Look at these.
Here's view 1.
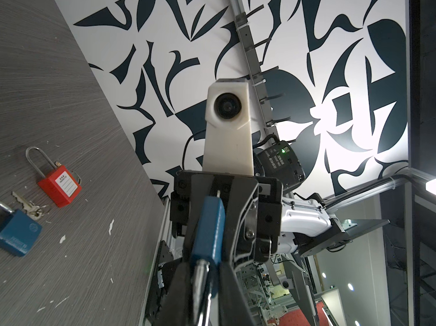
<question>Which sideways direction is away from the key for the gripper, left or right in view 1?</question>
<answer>Right</answer>
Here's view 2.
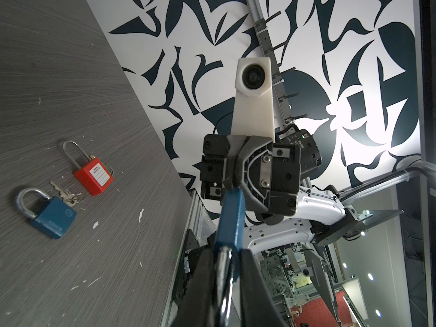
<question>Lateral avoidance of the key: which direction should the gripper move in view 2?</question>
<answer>Right</answer>
